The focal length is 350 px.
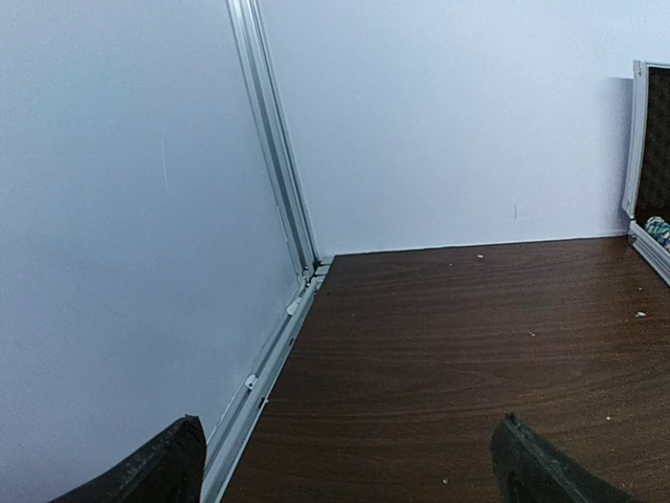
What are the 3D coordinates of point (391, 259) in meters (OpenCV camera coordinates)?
(0.061, -0.003, 0.467)

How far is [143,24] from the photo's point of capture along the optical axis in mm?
231

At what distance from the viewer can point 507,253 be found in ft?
1.382

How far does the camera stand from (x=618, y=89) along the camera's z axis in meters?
0.324

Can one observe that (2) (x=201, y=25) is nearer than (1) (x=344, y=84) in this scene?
Yes

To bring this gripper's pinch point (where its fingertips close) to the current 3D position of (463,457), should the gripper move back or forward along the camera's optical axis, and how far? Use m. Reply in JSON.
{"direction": "forward", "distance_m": 0.108}

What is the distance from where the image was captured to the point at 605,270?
1.108 feet

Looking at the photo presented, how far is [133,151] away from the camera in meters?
0.237

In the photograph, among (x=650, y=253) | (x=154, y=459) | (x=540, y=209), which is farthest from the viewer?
(x=540, y=209)

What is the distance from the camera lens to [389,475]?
202 mm

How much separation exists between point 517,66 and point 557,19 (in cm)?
8.8

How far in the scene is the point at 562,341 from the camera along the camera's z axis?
26.9cm

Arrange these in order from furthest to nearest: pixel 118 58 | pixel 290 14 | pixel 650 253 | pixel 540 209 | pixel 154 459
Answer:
1. pixel 540 209
2. pixel 290 14
3. pixel 650 253
4. pixel 118 58
5. pixel 154 459

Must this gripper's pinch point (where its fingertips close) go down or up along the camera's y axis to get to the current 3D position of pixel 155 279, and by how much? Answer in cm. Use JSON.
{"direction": "up", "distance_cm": 3.8}

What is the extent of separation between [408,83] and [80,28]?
360 millimetres

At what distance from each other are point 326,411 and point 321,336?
9.8cm

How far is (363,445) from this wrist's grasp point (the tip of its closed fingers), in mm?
156

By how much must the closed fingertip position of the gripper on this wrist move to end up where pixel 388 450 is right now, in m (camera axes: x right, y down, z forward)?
(0.030, 0.079, 0.127)

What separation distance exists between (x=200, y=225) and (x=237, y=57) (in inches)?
9.35

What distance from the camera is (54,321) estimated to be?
16.6 cm

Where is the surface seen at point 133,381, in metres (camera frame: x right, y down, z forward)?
(-0.158, 0.090, 0.221)

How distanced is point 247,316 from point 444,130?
330mm

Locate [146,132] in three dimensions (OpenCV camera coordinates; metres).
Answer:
(-0.167, -0.108, 0.251)

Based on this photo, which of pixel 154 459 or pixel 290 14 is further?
pixel 290 14

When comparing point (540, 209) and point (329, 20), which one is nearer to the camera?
point (329, 20)

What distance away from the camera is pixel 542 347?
269 mm

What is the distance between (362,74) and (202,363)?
1.244ft
